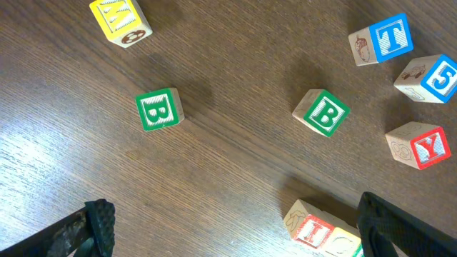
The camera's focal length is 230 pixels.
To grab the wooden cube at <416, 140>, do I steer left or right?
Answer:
right
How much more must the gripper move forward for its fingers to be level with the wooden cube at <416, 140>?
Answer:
10.4 centimetres
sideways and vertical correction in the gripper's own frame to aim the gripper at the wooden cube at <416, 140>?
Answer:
16.4 centimetres right; 2.4 centimetres down
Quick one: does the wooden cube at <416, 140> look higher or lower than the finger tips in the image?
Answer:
higher
